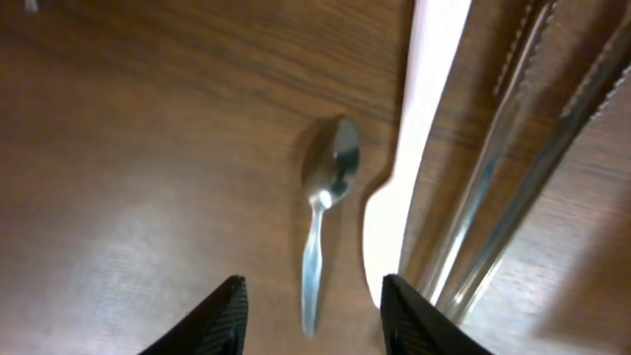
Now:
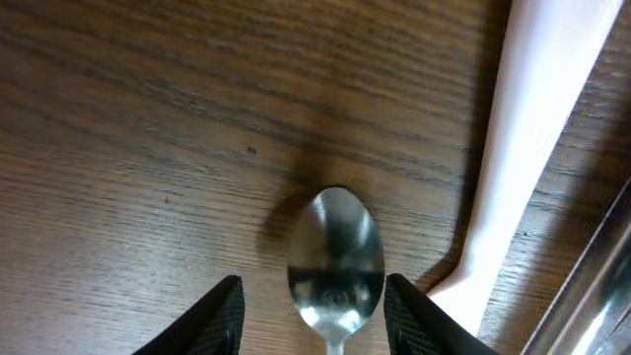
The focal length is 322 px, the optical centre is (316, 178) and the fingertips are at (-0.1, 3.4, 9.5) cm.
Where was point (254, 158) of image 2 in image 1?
[272, 96]
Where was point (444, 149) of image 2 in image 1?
[381, 96]
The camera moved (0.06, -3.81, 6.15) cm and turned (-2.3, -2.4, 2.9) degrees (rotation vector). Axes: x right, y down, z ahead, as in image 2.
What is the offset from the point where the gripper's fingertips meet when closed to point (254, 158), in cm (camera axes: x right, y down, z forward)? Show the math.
In image 1: (272, 96)
Lens distortion: small
With the camera's turn undone = (272, 96) rotated by (2.3, 2.4, -2.9) degrees = (281, 85)
Parallax in y = 85 − 158 = -73 px
Pixels from centre = 85 − 178 = -93 px
Depth = (focal length × move down − pixels from centre × move ahead) ÷ parallax = (322 × (-3.81) − (-93) × 6.15) ÷ (-73) = (-1226.82 − (-571.95)) ÷ (-73) = -654.87 ÷ (-73) = 9.0 cm
Right of the camera = (x − centre x) × depth ÷ focal length = (254 − 316) × 9.0 ÷ 322 = -1.7 cm
Down from the camera = (y − centre y) × depth ÷ focal length = (158 − 178) × 9.0 ÷ 322 = -0.6 cm
Offset = (right, down, depth) − fingertips = (-1.7, -0.6, 9.0) − (-0.1, 3.4, 9.5) = (-1.6, -4.0, -0.5) cm
Would the fingertips close on that exact spot? no
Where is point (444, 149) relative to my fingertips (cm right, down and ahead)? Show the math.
In image 1: (381, 96)
Lens distortion: small
With the camera's turn undone = (381, 96) rotated by (2.3, 2.4, -2.9) degrees = (391, 78)
Parallax in y = 78 − 149 = -71 px
Pixels from centre = 78 − 178 = -100 px
Depth = (focal length × move down − pixels from centre × move ahead) ÷ parallax = (322 × (-3.81) − (-100) × 6.15) ÷ (-71) = (-1226.82 − (-615)) ÷ (-71) = -611.82 ÷ (-71) = 8.6 cm
Right of the camera = (x − centre x) × depth ÷ focal length = (444 − 316) × 8.6 ÷ 322 = 3.4 cm
Down from the camera = (y − centre y) × depth ÷ focal length = (149 − 178) × 8.6 ÷ 322 = -0.8 cm
Offset = (right, down, depth) − fingertips = (3.4, -0.8, 8.6) − (-0.1, 3.4, 9.5) = (3.5, -4.2, -0.9) cm
Would the fingertips close on that exact spot? no
